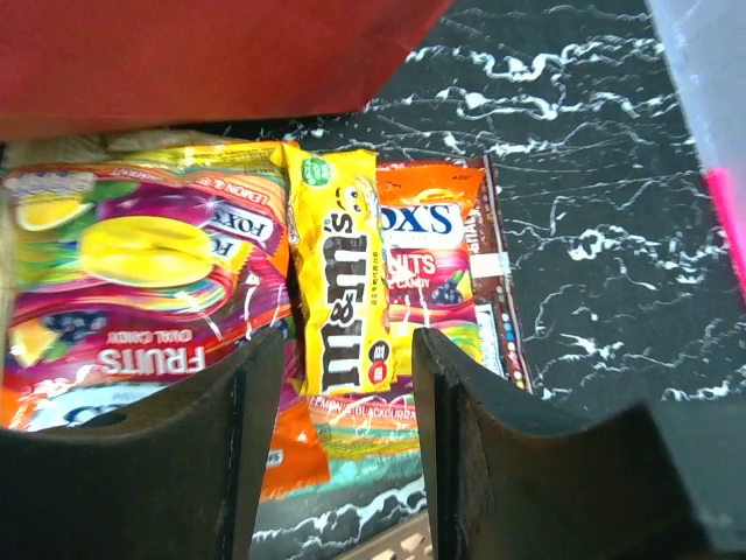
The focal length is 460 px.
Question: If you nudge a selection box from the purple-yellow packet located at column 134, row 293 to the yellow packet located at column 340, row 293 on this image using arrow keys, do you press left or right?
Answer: Right

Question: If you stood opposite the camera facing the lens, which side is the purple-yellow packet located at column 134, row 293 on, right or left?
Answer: Right

